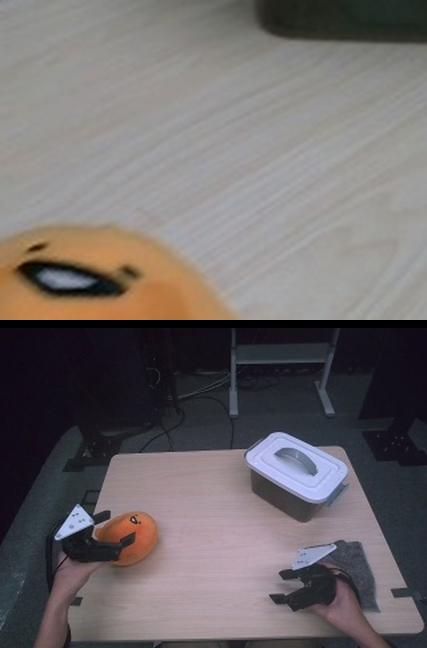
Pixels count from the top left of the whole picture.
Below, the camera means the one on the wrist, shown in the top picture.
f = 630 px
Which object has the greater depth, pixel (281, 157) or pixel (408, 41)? Pixel (408, 41).
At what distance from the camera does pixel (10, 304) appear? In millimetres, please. 136 mm.
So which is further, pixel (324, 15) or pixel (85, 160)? Pixel (324, 15).
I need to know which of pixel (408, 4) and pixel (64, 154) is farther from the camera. Pixel (408, 4).
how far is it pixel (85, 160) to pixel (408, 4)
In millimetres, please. 259 mm.
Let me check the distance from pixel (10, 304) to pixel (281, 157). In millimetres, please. 245 mm.
